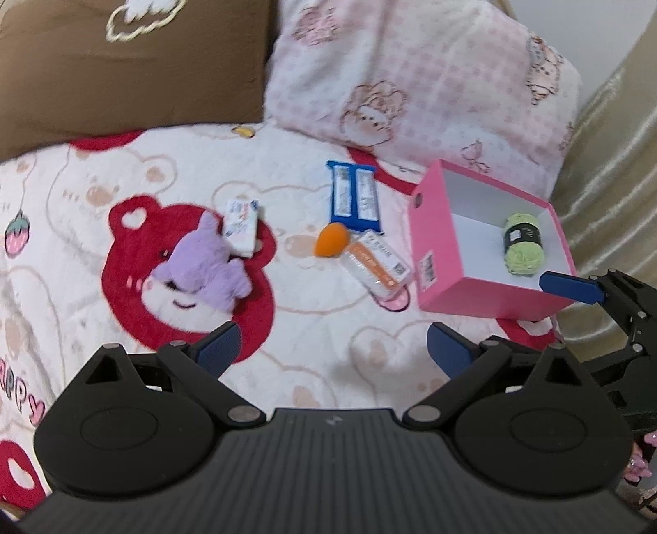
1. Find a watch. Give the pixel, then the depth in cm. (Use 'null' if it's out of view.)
null
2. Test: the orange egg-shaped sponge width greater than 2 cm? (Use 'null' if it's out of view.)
Yes
